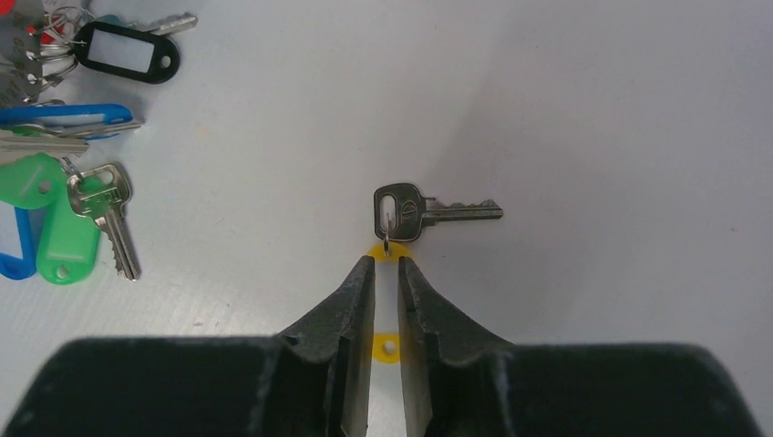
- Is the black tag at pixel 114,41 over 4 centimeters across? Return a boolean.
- false
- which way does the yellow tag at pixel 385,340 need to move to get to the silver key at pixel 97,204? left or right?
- left
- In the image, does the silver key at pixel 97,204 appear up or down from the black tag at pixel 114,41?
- down
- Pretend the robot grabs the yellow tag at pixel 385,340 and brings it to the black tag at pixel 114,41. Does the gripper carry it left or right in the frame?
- left
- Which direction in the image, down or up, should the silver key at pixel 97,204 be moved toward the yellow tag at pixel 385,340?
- down
